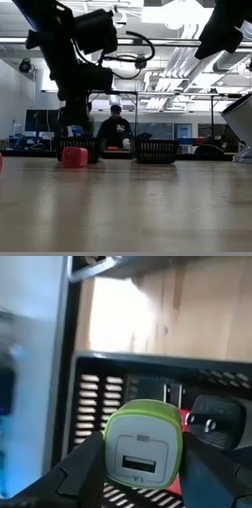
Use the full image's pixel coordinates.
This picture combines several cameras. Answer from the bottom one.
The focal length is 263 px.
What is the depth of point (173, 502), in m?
0.19
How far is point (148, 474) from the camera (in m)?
0.09
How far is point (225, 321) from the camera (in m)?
0.17
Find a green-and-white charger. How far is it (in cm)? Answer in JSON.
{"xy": [143, 447], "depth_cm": 9.3}
